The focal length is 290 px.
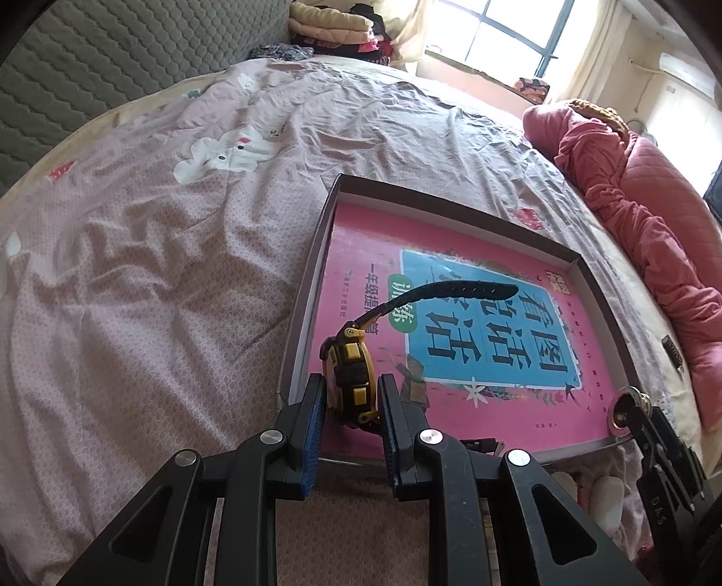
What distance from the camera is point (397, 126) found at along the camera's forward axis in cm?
44.6

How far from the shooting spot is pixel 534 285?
25.5 centimetres

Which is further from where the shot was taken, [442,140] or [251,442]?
[442,140]

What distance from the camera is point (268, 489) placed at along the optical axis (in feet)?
0.19

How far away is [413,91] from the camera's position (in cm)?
69.8

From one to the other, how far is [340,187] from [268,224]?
77mm

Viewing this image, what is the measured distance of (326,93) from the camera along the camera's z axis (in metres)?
0.49

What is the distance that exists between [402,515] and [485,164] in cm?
53.3

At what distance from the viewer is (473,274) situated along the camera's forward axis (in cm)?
23.7

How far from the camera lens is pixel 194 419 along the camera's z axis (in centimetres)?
11.0

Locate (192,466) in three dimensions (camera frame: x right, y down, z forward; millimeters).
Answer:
(-45, 46, 57)

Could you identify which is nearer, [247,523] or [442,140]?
[247,523]

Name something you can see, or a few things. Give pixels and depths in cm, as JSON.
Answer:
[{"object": "tray", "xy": [313, 273], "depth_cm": 17.5}, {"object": "bed", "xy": [150, 269], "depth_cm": 16.7}]

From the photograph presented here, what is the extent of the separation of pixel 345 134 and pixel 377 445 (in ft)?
1.31

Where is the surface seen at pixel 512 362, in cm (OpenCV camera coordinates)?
(11.1, 4.9, 18.4)

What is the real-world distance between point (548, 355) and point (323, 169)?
30.1 centimetres

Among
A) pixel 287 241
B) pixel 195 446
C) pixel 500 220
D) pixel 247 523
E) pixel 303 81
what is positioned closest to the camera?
pixel 247 523

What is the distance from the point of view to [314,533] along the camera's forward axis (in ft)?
0.32
